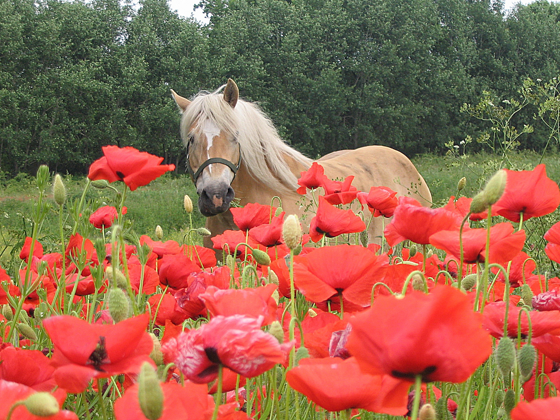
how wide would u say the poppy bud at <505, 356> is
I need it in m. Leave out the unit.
0.012
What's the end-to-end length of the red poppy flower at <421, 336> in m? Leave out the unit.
0.076
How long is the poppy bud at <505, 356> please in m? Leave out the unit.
0.024
